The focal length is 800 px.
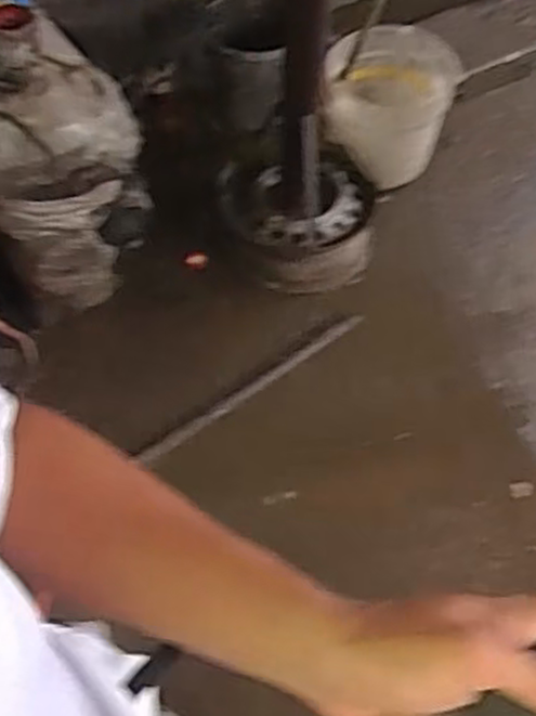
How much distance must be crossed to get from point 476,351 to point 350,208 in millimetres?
449

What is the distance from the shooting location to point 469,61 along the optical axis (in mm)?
2700

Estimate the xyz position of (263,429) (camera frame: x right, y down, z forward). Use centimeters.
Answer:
(-1.2, 16.7, 189.9)

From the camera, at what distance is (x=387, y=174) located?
2104 millimetres

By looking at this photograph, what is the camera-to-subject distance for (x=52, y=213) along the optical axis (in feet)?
5.115

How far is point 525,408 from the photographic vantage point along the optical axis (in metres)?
1.849

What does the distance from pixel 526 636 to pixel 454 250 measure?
1.726m

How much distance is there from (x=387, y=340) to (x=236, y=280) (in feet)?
1.285

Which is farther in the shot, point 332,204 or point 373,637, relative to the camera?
point 332,204

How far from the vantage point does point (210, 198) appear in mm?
2052

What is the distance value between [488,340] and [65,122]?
108.3 cm

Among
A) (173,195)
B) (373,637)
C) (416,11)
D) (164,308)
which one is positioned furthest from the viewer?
(416,11)

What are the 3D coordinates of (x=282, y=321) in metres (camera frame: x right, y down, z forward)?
(0.031, -0.087, 1.867)

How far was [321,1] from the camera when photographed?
1408 mm

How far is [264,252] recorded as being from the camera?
1993mm

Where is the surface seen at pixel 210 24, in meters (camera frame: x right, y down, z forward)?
(-0.156, -0.907, 2.135)

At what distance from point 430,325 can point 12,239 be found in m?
0.984

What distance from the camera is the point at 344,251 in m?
1.926

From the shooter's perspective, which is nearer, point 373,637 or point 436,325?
point 373,637

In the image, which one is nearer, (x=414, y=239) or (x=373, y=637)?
(x=373, y=637)

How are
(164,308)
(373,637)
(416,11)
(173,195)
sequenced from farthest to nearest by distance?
(416,11) → (173,195) → (164,308) → (373,637)

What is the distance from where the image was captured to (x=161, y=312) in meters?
1.848

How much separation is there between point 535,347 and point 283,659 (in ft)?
5.421
